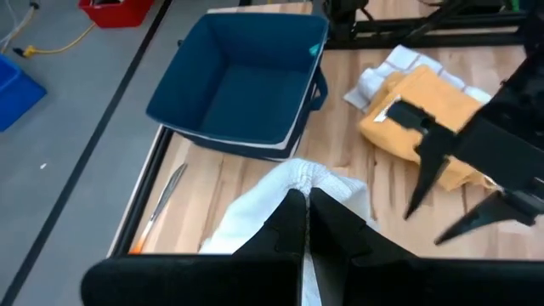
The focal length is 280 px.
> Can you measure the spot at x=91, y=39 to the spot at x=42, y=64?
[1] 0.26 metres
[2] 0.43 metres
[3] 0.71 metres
[2]
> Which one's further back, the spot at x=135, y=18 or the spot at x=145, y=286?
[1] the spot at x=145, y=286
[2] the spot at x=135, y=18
[2]
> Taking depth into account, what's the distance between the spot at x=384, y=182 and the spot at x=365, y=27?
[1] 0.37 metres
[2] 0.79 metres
[1]
